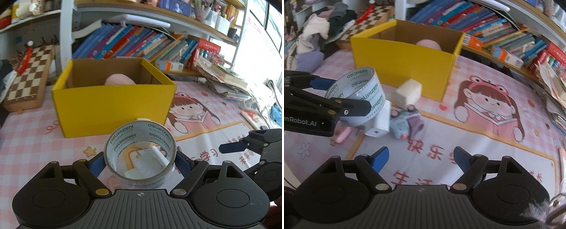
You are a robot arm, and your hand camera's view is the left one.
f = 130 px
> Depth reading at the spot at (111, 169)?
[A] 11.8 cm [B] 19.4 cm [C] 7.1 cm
[A]
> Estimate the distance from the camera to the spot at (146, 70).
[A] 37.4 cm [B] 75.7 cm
[A]
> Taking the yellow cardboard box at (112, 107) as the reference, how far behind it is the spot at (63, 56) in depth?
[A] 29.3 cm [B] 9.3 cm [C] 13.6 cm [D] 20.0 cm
[C]
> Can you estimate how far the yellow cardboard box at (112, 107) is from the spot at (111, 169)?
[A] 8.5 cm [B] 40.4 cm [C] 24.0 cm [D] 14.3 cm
[D]
